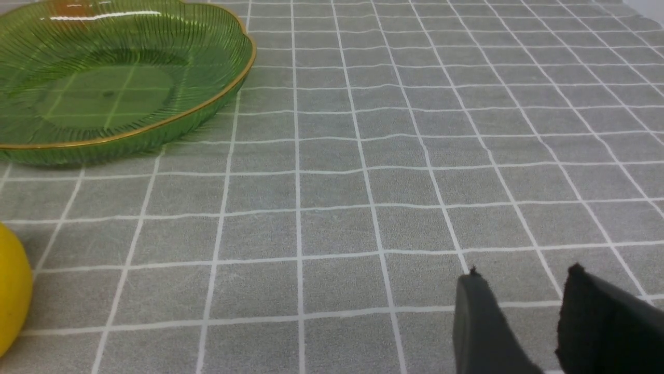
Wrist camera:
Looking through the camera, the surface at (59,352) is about 23.8 cm away.
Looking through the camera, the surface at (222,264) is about 28.3 cm away.
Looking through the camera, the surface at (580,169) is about 36.1 cm away.
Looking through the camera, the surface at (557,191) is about 34.1 cm away.
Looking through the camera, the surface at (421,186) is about 34.1 cm away.
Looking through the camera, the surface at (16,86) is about 40.8 cm away.
